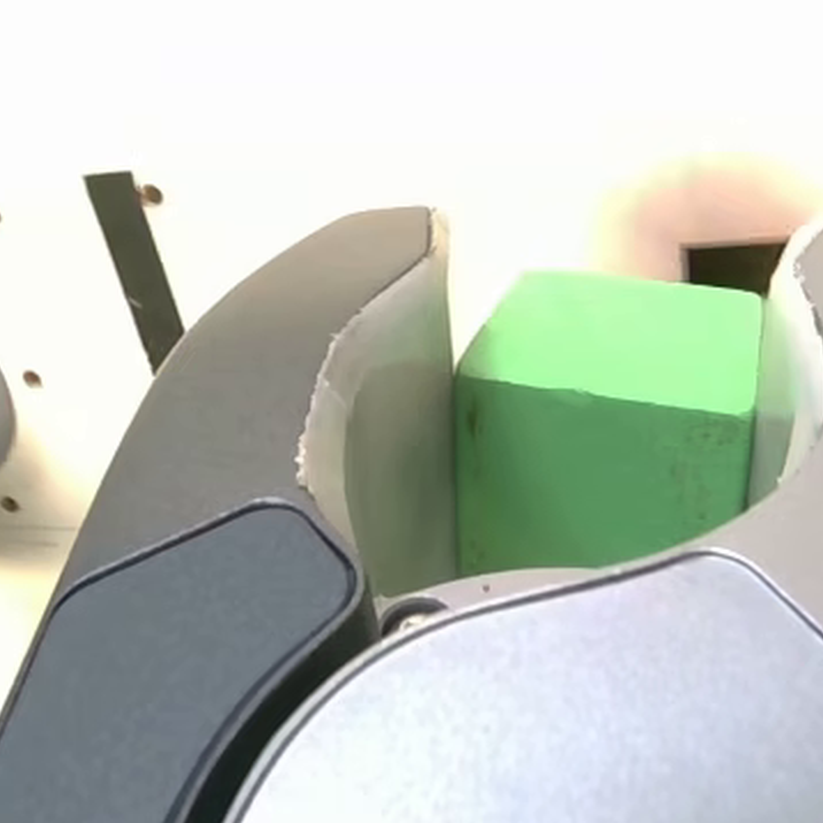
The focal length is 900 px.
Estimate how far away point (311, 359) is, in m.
0.088
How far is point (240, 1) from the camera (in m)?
0.260
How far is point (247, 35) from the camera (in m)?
0.265
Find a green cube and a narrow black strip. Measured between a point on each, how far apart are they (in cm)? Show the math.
Green cube: pixel (605, 389), depth ≈ 10.7 cm
Narrow black strip: pixel (111, 189), depth ≈ 29.8 cm
Offset across the image ≈ 13.9 cm
Depth offset = 29.8 − 10.7 = 19.1 cm
Straight-line distance = √(offset across the image² + depth offset²) = √(13.9² + 19.1²) = 23.6 cm
